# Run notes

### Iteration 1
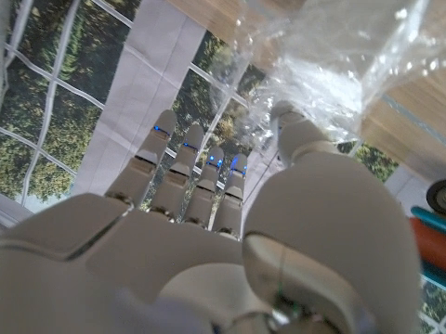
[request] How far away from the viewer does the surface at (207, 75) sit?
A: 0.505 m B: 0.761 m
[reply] A: 0.505 m

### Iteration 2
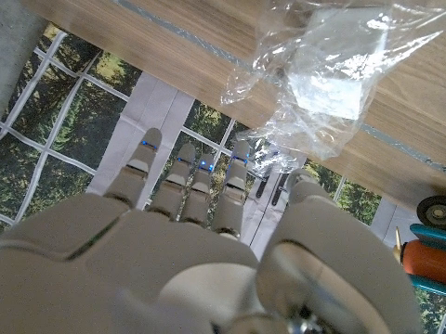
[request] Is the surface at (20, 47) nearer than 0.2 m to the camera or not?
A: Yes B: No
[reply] B: No
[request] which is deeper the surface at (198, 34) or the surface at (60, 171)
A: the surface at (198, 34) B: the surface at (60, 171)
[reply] B: the surface at (60, 171)
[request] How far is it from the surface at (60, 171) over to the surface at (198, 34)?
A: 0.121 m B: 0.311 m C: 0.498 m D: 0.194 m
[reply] C: 0.498 m
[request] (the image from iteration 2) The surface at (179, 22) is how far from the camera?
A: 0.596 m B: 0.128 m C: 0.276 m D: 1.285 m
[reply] C: 0.276 m

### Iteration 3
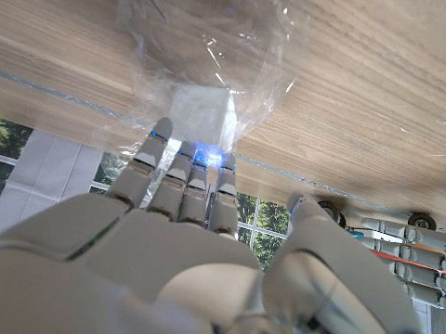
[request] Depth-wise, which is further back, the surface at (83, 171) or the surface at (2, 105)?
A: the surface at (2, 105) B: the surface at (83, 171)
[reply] B: the surface at (83, 171)
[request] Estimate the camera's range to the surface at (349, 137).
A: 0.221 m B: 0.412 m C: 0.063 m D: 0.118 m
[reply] A: 0.221 m
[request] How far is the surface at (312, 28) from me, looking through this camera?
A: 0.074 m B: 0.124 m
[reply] B: 0.124 m

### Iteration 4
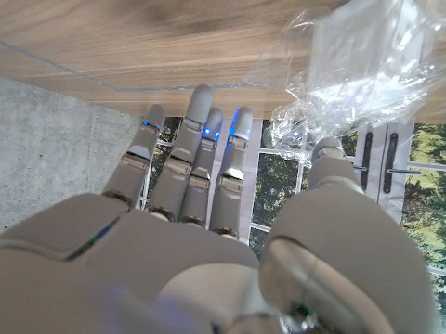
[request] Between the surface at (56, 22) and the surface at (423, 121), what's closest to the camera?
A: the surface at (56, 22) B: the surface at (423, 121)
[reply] A: the surface at (56, 22)
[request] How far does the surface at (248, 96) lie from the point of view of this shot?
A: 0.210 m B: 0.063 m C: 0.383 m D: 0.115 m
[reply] C: 0.383 m
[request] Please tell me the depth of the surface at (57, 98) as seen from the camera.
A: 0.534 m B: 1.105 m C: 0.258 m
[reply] A: 0.534 m
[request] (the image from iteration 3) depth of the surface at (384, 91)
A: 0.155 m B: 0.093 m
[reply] A: 0.155 m
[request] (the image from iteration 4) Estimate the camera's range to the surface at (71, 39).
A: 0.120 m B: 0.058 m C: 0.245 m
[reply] C: 0.245 m
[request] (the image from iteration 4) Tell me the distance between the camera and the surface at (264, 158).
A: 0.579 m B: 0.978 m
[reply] A: 0.579 m
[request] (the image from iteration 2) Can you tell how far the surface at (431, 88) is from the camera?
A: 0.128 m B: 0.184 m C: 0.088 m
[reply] B: 0.184 m
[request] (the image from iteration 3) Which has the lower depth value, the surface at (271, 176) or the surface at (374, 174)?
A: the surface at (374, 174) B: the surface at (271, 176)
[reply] A: the surface at (374, 174)
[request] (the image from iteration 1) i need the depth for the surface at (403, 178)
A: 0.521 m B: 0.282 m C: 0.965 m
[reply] A: 0.521 m
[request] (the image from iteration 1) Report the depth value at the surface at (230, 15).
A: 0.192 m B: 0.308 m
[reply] B: 0.308 m
